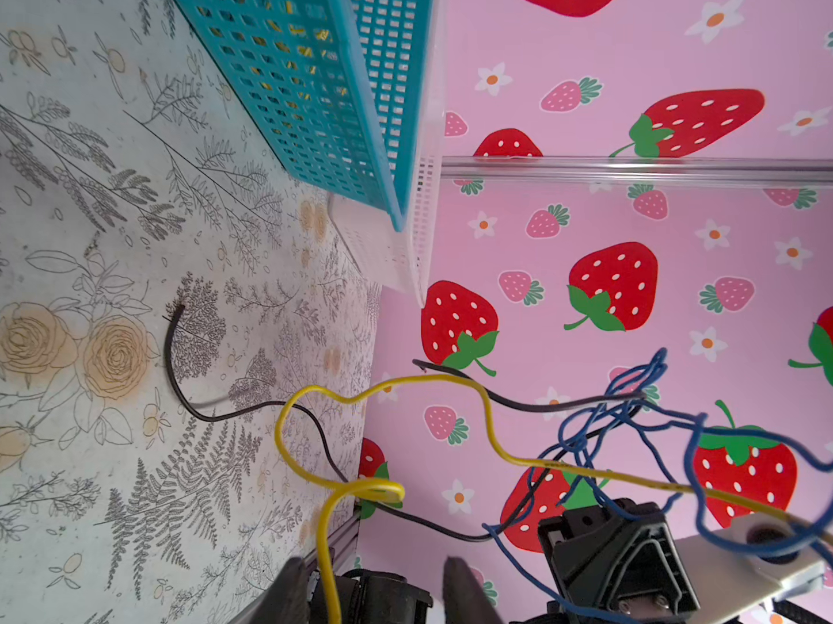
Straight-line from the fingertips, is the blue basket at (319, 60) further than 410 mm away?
No.
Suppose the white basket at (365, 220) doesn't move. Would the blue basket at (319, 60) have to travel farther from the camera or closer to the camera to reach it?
farther
